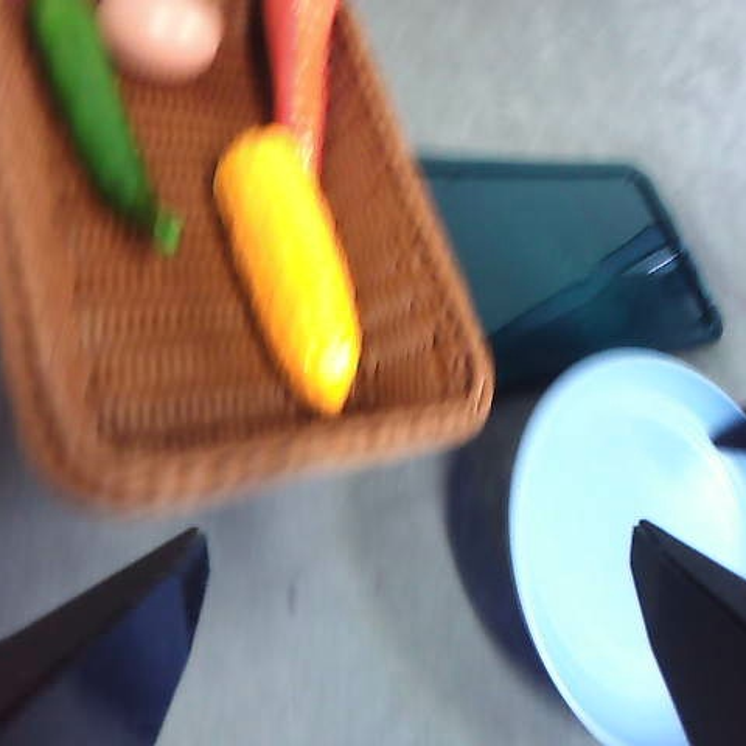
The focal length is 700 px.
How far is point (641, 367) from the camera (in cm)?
43.9
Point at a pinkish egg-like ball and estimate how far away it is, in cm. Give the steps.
Pixel: (163, 31)
Edges: (108, 41), (221, 41)
Span in pixels = 221 - 108 = 113 px
Actual span ≈ 5.8 cm
Distance from the camera = focal length * actual span / span in pixels = 700 * 5.8 / 113 = 35.9 cm
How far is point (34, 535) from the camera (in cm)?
27.2
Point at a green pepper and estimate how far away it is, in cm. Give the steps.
Pixel: (92, 109)
Edges: (72, 138), (128, 116)
Span in pixels = sqrt((128 - 72)^2 + (138 - 116)^2) = 60 px
Actual span ≈ 2.8 cm
Distance from the camera = focal length * actual span / span in pixels = 700 * 2.8 / 60 = 32.7 cm
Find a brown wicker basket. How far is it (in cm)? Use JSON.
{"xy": [241, 451], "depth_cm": 26.6}
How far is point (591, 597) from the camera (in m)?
0.38
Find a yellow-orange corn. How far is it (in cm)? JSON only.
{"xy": [289, 264], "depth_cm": 32.5}
